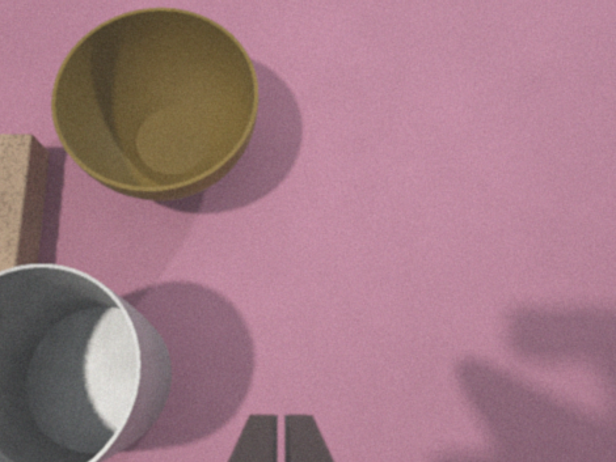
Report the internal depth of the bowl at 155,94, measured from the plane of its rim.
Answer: about 5.5 centimetres
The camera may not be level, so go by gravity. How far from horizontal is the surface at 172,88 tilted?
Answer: about 41°
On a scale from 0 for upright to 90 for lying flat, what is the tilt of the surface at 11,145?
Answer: about 90°
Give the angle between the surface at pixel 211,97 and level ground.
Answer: about 44°
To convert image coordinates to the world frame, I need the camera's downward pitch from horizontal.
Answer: about 73°
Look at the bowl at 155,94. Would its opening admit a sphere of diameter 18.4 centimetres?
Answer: no
